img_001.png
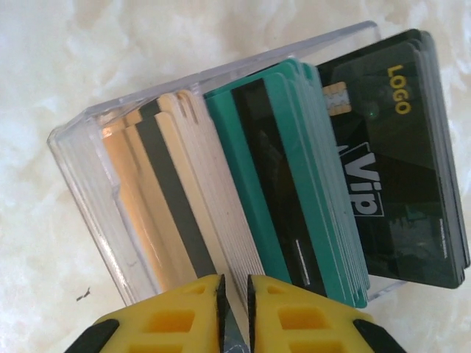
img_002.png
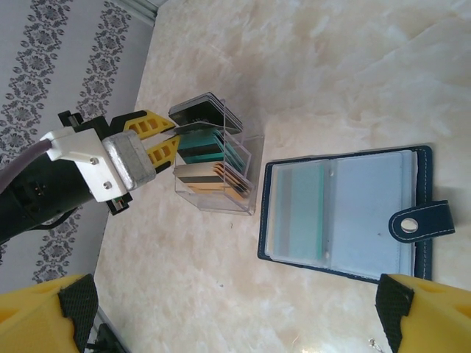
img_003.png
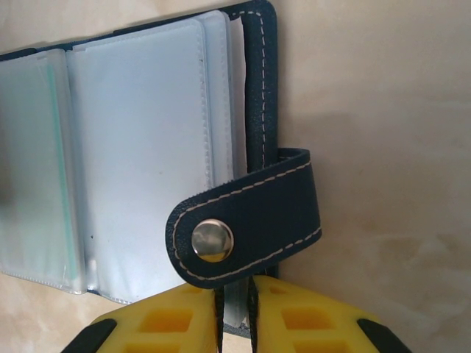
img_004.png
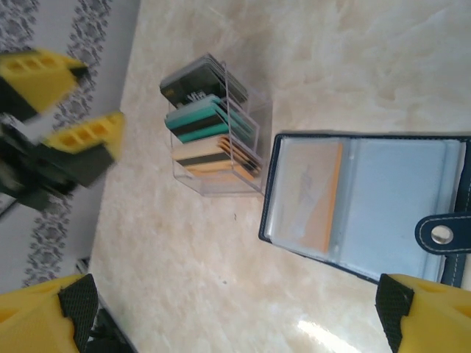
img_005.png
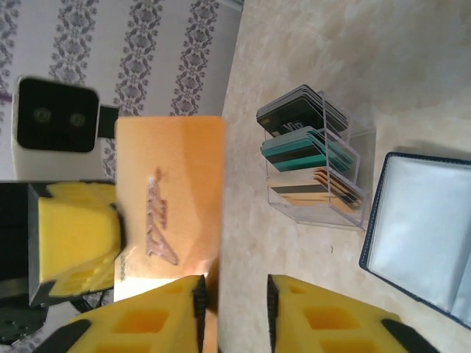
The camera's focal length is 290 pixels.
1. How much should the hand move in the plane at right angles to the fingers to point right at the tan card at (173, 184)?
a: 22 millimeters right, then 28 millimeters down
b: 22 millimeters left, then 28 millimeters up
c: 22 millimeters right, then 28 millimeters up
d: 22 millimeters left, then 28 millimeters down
b
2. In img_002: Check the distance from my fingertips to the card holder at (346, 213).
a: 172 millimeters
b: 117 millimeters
a
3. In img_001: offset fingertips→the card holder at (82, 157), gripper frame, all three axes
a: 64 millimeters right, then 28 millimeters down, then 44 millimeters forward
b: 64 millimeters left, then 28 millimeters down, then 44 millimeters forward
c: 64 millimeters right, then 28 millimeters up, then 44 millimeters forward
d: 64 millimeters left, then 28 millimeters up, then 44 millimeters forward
d
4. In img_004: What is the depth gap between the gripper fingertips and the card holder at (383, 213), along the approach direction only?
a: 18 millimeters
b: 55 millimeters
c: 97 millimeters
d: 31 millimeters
c
